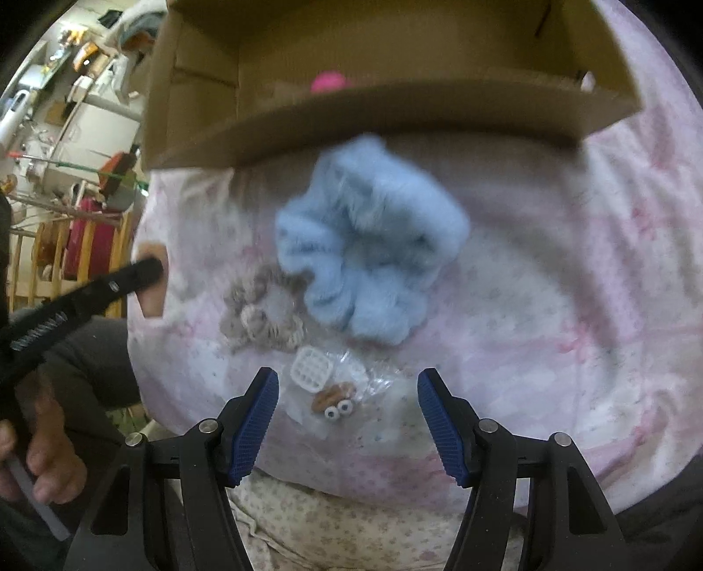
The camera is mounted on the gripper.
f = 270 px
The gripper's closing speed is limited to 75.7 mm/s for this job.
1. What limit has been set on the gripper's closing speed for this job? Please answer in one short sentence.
The gripper's closing speed is limited to 75.7 mm/s.
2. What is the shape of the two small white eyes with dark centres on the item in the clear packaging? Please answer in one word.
Round
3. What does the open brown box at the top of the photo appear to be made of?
The open brown box appears to be made of cardboard.
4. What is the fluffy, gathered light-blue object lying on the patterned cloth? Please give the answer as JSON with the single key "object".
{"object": "scrunchie"}
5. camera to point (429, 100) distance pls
8.7 cm.
